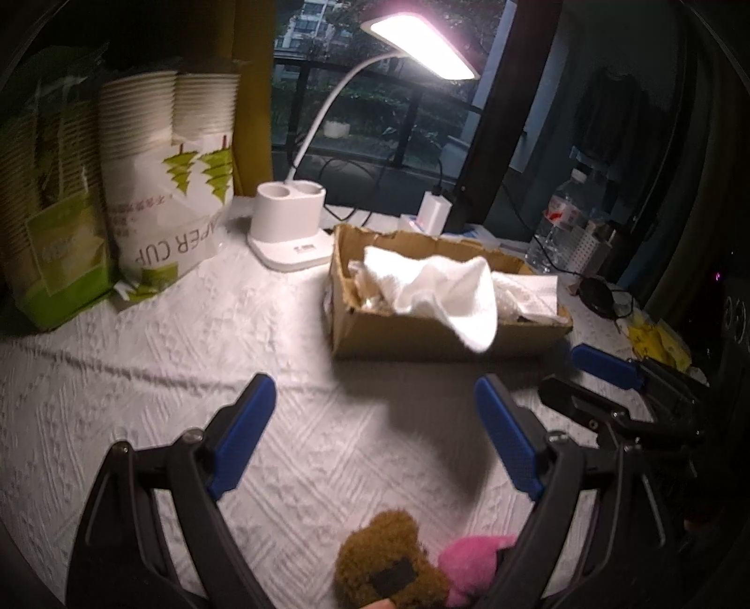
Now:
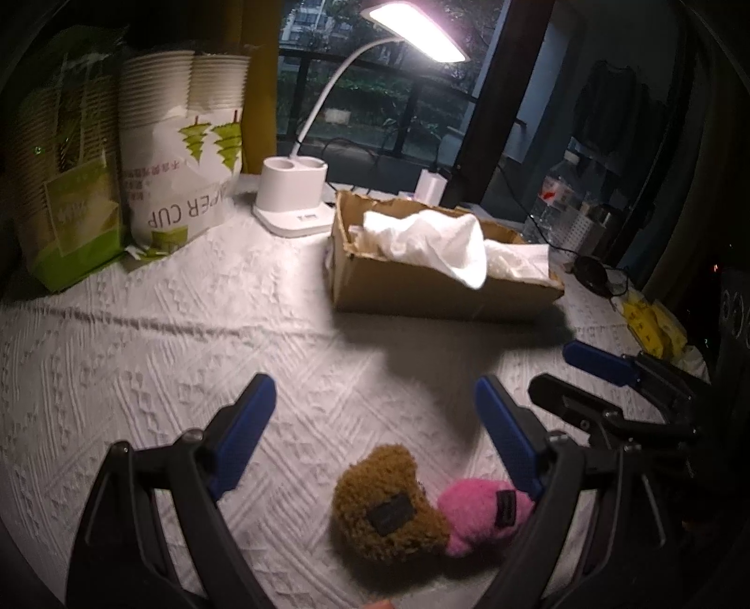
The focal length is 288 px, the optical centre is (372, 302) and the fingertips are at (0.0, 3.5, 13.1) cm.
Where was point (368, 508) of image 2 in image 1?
[370, 574]
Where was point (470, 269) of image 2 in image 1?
[479, 318]
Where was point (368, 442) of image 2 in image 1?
[370, 502]
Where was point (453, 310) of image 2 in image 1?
[458, 354]
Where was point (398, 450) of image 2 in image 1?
[400, 518]
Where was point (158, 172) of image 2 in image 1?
[142, 207]
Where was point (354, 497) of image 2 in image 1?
[357, 565]
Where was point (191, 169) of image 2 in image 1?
[178, 201]
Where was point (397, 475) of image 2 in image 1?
[398, 543]
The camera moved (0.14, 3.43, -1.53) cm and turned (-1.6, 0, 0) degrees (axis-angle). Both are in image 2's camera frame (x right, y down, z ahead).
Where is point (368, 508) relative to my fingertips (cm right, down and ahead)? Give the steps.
In image 1: (370, 574)
Lens distortion: too large to triangulate
Depth by eye ≈ 11.6 cm
Right of the camera ≈ -0.2 cm
Down from the camera ≈ 10.3 cm
From the fingertips = (right, down, depth) − fingertips = (-0.2, 10.3, 11.6) − (0.0, 3.5, 13.1) = (-0.2, 6.8, -1.5) cm
Would the fingertips close on that exact spot? no
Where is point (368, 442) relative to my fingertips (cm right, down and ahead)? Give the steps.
In image 1: (370, 502)
Lens distortion: too large to triangulate
Depth by eye ≈ 17.4 cm
Right of the camera ≈ -0.3 cm
Down from the camera ≈ 9.3 cm
From the fingertips = (right, down, depth) − fingertips = (-0.3, 9.3, 17.4) − (0.0, 3.5, 13.1) = (-0.3, 5.8, 4.3) cm
Would the fingertips close on that exact spot? no
